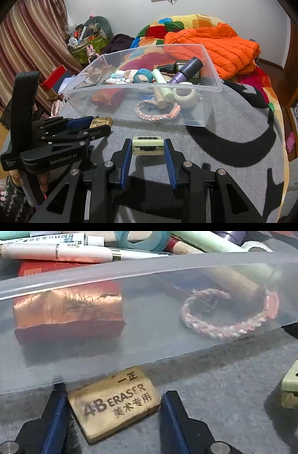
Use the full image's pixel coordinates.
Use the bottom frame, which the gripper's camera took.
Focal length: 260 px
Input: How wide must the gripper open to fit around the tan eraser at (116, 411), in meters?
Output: I'd estimate 0.025 m.
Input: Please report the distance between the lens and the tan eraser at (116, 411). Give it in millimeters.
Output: Maybe 117 mm.
